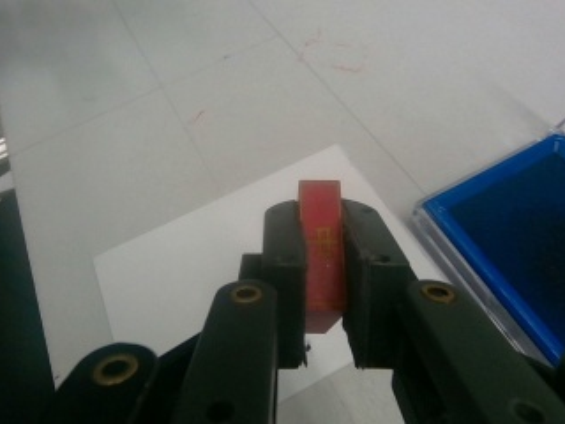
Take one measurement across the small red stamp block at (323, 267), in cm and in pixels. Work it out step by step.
Actual span ≈ 4.0 cm
Edge pixels: (318, 181), (328, 329)
Span in pixels = √((328 − 318)² + (329 − 181)²) = 148 px
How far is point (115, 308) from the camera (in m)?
0.19
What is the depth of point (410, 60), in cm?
25.0
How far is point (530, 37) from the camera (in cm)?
25.0
